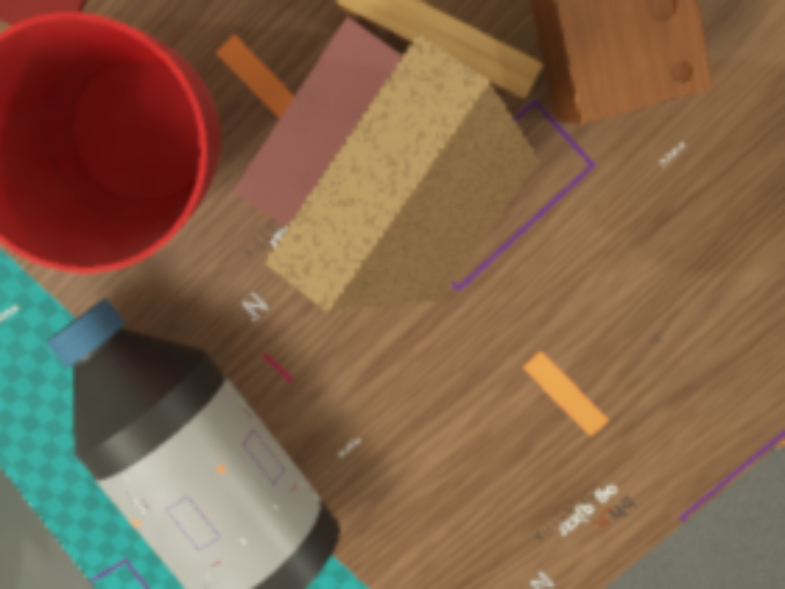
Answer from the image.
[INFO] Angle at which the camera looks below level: 76 degrees
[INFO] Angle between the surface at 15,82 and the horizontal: 86 degrees
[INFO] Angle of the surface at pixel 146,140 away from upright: 90 degrees
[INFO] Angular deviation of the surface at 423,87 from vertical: 68 degrees
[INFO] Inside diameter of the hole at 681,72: 0.8 cm
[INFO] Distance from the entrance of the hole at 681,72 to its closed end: 0.4 cm
